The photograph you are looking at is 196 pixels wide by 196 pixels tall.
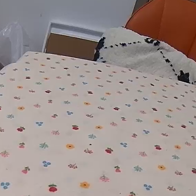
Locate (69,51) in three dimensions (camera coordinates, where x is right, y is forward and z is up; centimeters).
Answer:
(-18.3, 156.9, 29.0)

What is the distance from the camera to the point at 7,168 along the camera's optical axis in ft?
0.641

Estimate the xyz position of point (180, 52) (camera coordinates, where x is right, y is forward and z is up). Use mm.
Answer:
(268, 821, 159)

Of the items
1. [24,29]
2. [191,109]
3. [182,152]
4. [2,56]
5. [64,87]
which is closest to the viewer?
[182,152]

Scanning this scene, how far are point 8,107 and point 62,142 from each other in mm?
82

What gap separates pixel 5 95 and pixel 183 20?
2.544 feet

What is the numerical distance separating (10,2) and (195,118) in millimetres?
1553

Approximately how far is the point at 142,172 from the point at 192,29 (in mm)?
798

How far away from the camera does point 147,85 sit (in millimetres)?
411

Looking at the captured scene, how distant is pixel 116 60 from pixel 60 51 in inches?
33.19

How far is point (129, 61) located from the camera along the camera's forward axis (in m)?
0.794

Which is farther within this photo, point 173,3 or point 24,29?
point 24,29

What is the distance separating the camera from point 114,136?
10.40 inches

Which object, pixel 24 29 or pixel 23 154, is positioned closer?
pixel 23 154

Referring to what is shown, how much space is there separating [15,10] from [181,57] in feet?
3.952

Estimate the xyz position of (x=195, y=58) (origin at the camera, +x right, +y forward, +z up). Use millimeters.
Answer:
(348, 891, 154)

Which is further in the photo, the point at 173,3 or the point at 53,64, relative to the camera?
the point at 173,3

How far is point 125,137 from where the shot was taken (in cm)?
26.7

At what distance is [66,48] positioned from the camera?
156.4cm

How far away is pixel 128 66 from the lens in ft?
2.606

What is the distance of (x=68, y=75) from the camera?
0.377m

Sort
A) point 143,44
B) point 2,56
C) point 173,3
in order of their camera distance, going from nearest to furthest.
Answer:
point 143,44 → point 173,3 → point 2,56

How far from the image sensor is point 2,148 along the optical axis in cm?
21.5
